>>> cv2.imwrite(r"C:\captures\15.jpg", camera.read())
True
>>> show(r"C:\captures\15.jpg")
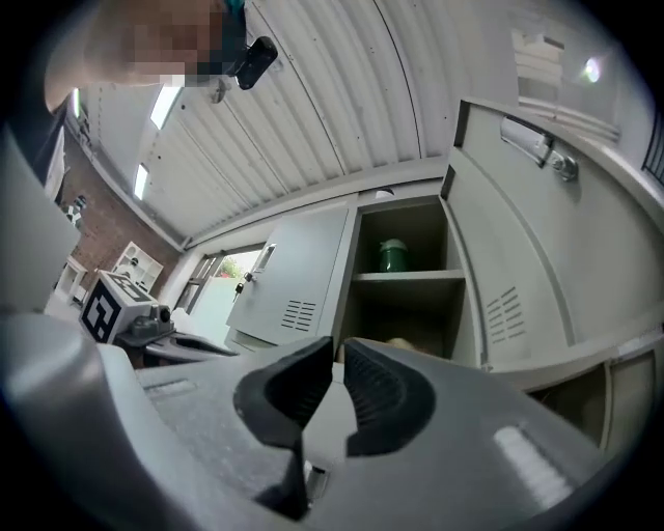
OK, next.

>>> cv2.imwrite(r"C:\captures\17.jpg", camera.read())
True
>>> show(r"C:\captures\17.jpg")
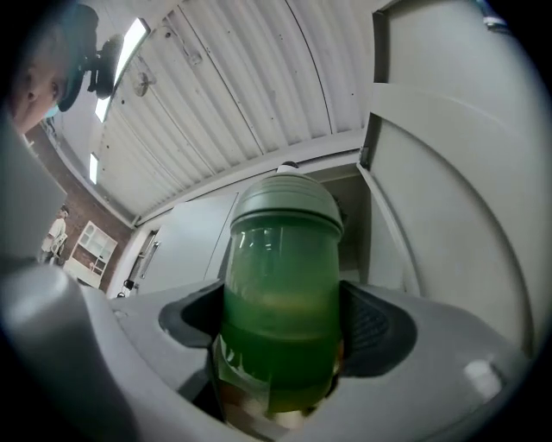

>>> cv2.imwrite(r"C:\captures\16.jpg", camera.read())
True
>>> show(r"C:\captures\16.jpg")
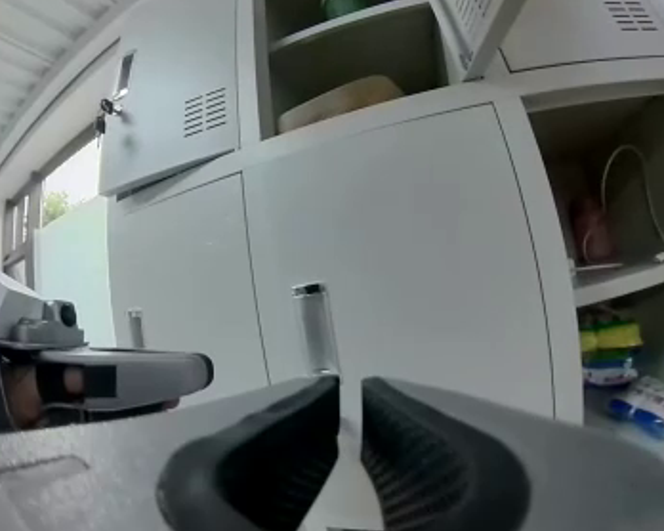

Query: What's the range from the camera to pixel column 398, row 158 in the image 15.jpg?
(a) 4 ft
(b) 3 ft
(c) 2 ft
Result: (a)
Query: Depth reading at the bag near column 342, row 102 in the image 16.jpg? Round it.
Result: 1 ft
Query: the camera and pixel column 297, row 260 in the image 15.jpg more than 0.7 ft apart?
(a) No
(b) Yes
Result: (b)
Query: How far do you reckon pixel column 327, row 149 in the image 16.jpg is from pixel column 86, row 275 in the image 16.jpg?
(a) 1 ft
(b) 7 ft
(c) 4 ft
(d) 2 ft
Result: (b)
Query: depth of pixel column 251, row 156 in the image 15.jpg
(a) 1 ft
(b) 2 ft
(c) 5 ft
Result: (c)
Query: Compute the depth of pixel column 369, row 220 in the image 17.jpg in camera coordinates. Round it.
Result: 1 ft
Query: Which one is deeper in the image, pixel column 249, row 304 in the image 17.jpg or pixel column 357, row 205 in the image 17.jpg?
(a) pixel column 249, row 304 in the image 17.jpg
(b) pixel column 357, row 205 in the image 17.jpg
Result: (b)
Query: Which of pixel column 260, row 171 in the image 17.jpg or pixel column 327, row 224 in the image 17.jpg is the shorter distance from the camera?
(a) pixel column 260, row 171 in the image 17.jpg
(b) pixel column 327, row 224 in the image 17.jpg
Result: (b)
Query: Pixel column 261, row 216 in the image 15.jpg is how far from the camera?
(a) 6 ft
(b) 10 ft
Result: (a)
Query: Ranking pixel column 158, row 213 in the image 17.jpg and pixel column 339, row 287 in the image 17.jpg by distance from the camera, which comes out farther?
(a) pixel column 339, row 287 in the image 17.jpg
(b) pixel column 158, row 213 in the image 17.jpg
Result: (b)
